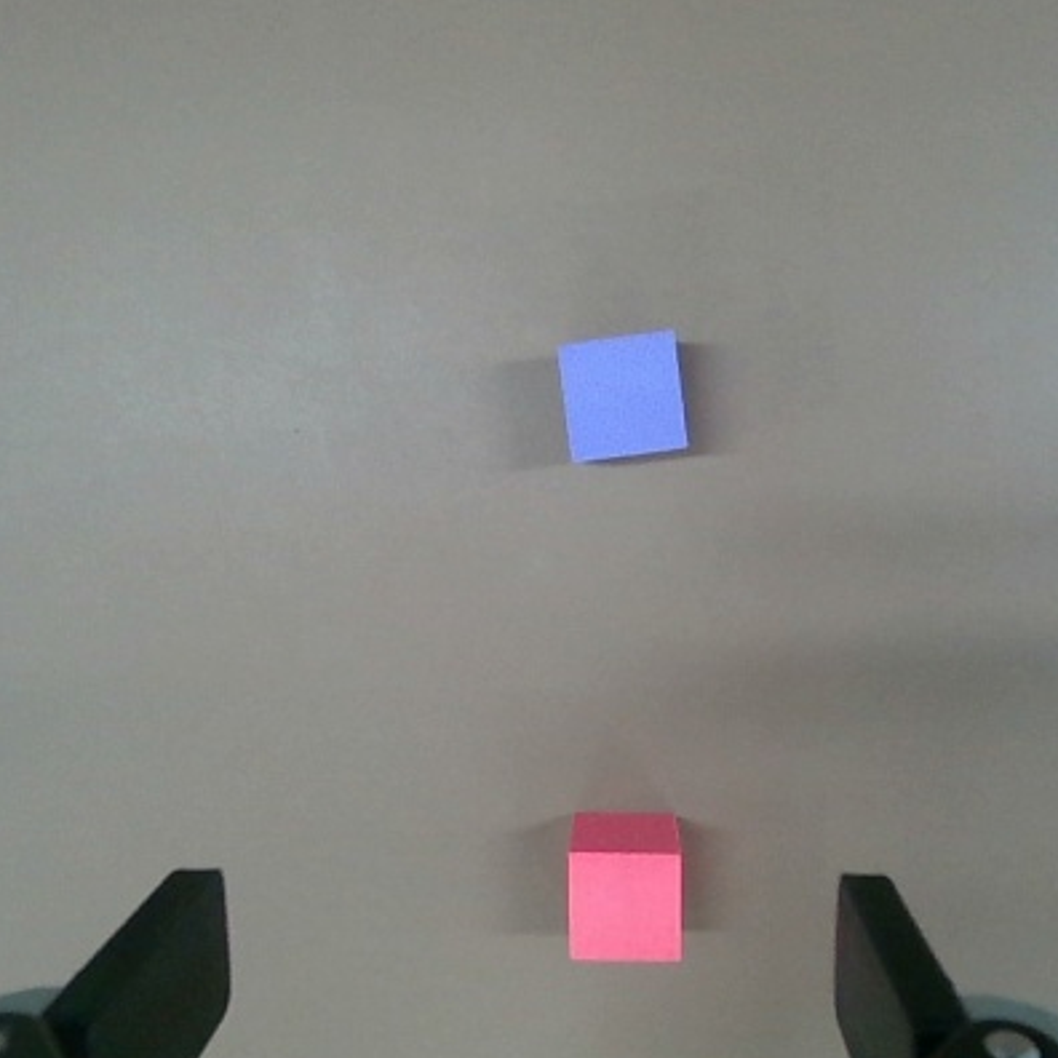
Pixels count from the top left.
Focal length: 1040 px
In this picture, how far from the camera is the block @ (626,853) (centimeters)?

55.7 cm

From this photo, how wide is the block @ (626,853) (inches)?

2.3 in

